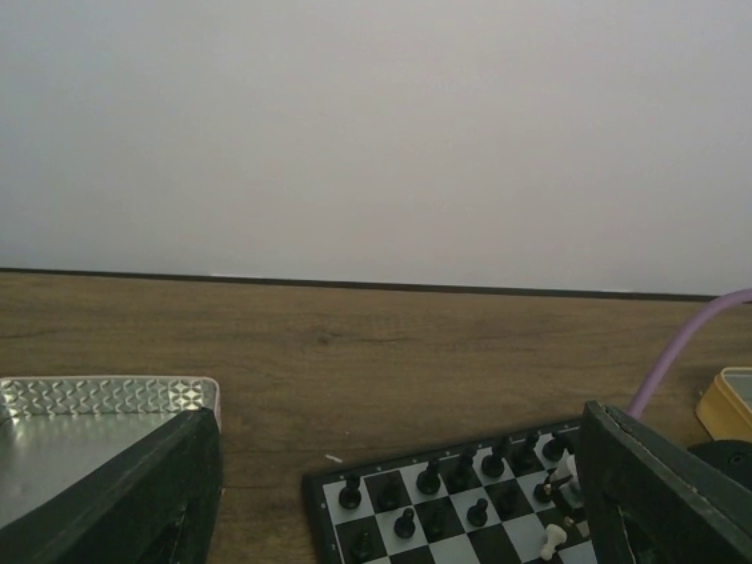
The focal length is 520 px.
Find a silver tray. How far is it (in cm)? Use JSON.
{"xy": [38, 431], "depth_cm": 41.9}
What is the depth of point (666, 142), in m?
0.644
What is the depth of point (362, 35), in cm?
51.9
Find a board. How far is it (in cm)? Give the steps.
Pixel: (512, 536)
Endpoints: (311, 525), (536, 497)
Size in the image = sqrt((536 - 311)^2 + (525 - 497)^2) = 227 px
Actual size ≈ 18.4 cm
Distance = focal length * actual size / size in the image = 520 * 18.4 / 227 = 42.1 cm
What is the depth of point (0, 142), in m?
0.521
